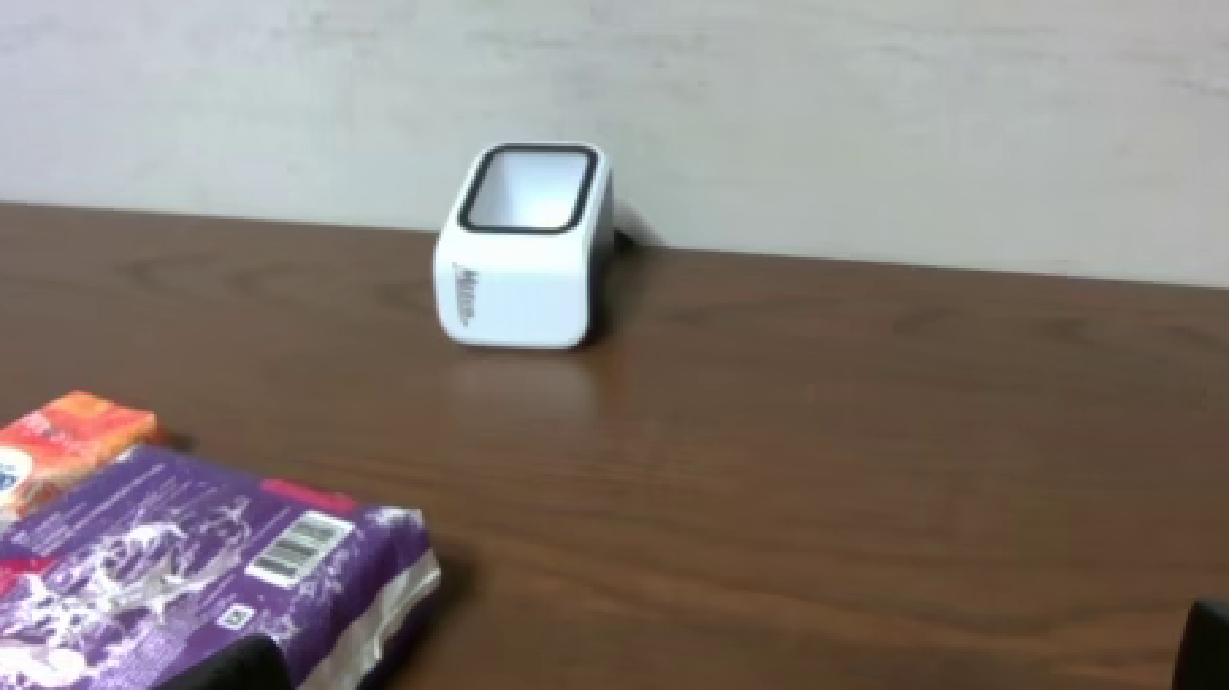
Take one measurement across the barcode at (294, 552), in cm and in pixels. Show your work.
Actual size ≈ 2.7 cm
Endpoints: (267, 580), (330, 517)
Size in the image = √((330 − 267)² + (580 − 517)²) = 89 px
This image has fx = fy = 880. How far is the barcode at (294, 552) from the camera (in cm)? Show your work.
Depth = focal length × actual size / size in the image = 880 × 2.7 / 89 = 26.7 cm
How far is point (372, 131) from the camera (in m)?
0.623
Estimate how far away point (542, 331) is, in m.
0.489
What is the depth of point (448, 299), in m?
0.486
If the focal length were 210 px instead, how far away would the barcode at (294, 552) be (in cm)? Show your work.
Depth = focal length × actual size / size in the image = 210 × 2.7 / 89 = 6.4 cm
